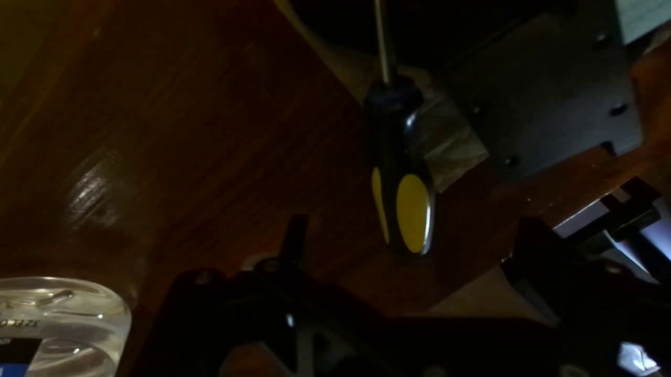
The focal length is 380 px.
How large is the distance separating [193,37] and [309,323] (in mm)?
114

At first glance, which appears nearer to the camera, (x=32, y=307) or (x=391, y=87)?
(x=391, y=87)

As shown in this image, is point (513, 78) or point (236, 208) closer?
point (513, 78)

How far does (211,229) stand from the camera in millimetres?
200

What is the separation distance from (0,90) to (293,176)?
261 millimetres

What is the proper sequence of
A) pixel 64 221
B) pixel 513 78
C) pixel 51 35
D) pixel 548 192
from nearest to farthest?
pixel 513 78 < pixel 51 35 < pixel 64 221 < pixel 548 192

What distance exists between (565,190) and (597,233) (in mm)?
1261

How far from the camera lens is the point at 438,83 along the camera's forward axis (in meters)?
0.162

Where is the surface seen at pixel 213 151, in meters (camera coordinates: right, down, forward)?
(-0.056, -0.018, 0.173)

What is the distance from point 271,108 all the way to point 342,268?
11.3cm

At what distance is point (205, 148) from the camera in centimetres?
17.2

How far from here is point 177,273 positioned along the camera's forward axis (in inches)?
8.51

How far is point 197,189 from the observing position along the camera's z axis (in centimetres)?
18.4

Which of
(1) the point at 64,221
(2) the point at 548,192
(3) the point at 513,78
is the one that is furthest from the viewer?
(2) the point at 548,192

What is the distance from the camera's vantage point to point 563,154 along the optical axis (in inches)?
5.34

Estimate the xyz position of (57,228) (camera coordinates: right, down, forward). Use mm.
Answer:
(-135, 18, 185)

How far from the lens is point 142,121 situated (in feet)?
0.524

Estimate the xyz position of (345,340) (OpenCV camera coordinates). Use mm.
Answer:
(2, 31, 80)

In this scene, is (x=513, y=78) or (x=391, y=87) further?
(x=391, y=87)

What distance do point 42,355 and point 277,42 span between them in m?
0.170

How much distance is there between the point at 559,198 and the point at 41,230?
27.7 centimetres

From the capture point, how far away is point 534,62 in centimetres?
11.9

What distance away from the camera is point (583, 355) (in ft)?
0.237
